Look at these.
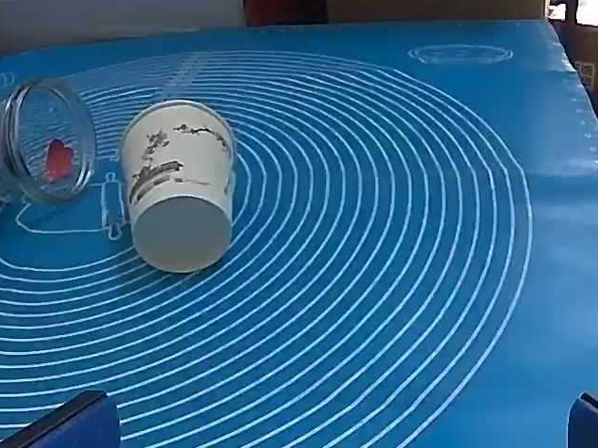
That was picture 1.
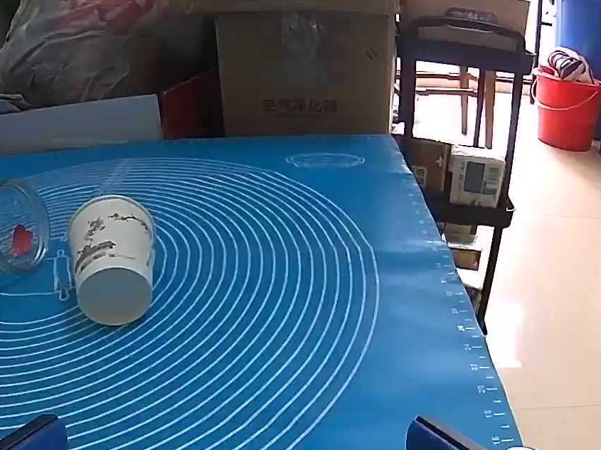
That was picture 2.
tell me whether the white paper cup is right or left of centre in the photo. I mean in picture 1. Left.
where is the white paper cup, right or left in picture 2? Left.
